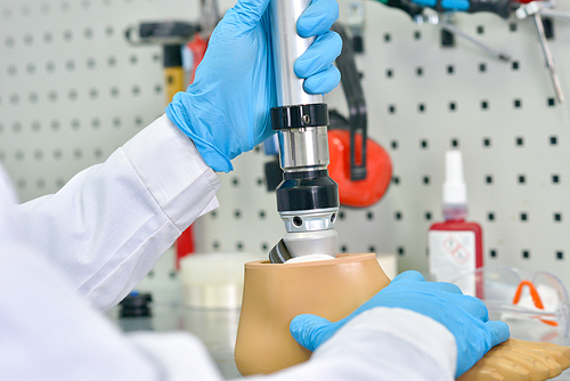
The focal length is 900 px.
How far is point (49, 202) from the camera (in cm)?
83.1
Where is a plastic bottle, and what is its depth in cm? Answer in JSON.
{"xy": [455, 233], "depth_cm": 98.3}
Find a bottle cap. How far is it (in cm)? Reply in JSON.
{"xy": [454, 179], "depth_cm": 99.4}
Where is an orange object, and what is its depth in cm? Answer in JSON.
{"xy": [373, 169], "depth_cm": 101.0}
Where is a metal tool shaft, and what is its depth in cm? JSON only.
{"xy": [548, 58], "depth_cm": 98.4}
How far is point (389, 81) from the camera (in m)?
1.096
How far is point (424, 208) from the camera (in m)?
1.079
